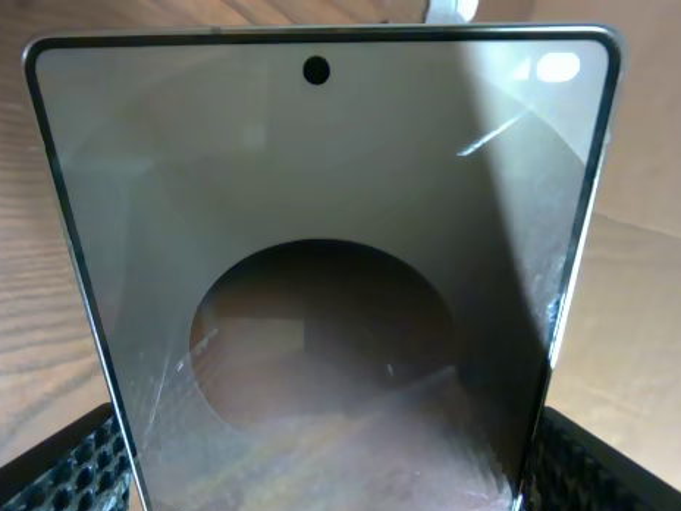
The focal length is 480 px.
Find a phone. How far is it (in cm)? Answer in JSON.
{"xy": [323, 181], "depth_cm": 7.0}
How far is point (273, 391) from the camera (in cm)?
8.7
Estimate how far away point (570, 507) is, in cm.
8.2
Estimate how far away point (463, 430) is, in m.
0.089
